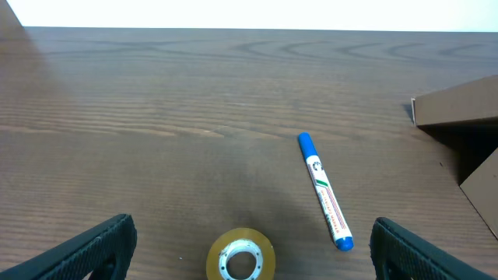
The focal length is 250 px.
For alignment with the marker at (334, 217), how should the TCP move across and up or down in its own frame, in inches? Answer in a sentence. You'd move 3.1 inches right and 3.7 inches down.
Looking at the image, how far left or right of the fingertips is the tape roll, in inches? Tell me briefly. Probably 0.2 inches left.
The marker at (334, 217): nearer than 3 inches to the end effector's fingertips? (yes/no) No
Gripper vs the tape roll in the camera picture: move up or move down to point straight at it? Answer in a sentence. It's down.
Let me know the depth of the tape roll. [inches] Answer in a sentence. It's 8.5 inches away.
